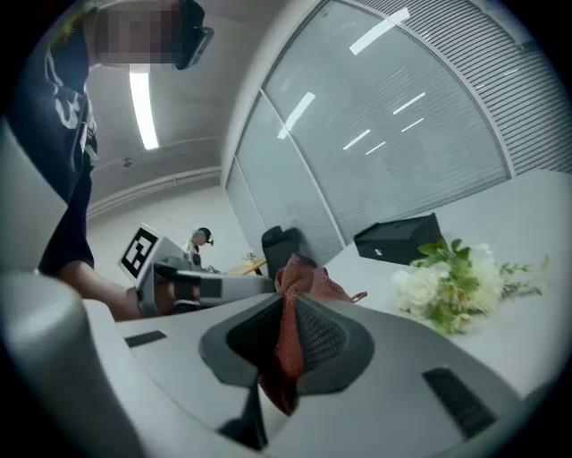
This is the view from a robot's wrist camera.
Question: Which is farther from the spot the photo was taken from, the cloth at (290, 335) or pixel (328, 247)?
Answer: pixel (328, 247)

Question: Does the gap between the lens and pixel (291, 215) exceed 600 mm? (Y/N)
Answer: Y

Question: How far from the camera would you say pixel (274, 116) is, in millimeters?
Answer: 1056

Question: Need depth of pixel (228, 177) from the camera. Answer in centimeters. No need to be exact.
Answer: 245

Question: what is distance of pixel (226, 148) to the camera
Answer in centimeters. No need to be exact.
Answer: 208

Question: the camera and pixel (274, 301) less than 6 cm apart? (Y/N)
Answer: N

